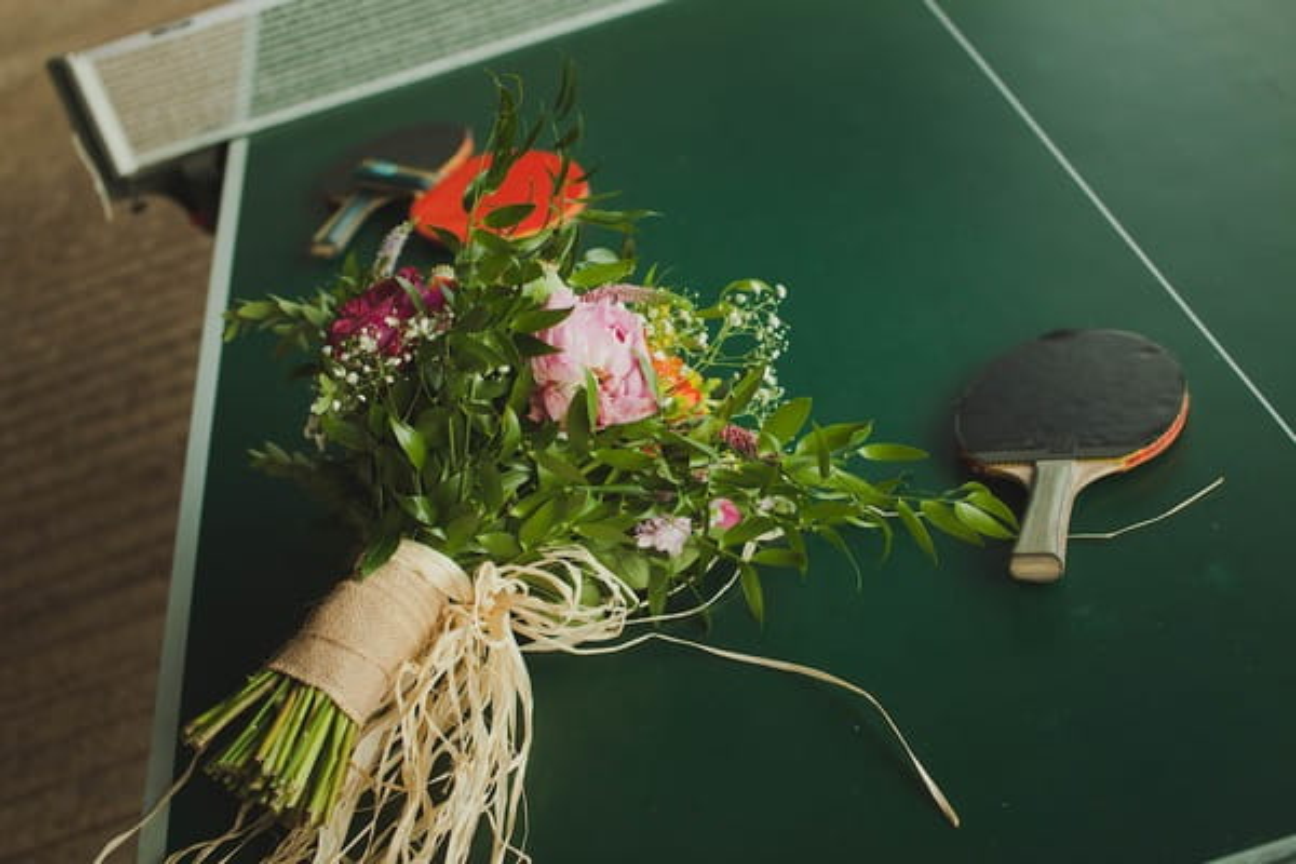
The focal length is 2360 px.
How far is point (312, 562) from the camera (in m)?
1.700
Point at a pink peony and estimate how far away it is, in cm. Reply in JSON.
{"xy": [597, 355], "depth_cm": 142.6}
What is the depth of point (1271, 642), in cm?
142.8
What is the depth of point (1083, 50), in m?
1.961
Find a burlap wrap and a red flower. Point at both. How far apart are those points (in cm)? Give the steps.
Burlap wrap: pixel (372, 629), depth ≈ 144.7 cm
Red flower: pixel (387, 309), depth ≈ 149.3 cm
Gap across the image ≈ 19.8 cm
Depth gap = 149.3 − 144.7 = 4.6 cm
Straight-line distance = √(gap across the image² + depth gap²) = √(19.8² + 4.6²) = 20.3 cm
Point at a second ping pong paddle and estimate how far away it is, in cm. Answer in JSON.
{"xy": [1068, 426], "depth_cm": 154.7}
